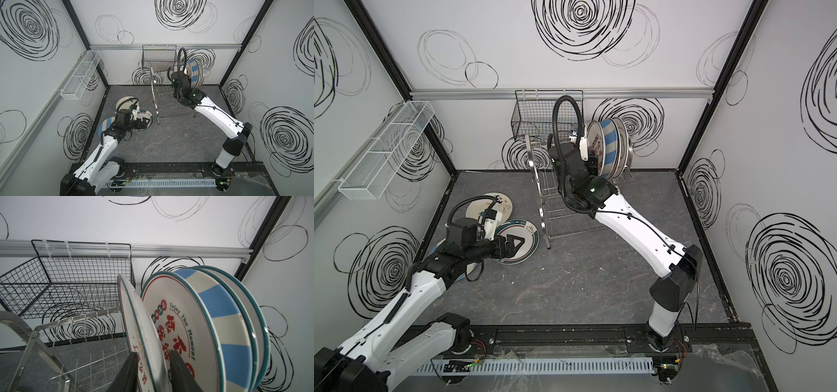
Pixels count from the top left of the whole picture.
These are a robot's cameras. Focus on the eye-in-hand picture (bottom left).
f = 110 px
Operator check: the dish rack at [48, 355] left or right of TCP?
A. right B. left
B
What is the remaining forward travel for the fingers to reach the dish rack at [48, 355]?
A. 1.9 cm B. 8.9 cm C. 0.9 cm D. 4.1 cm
B
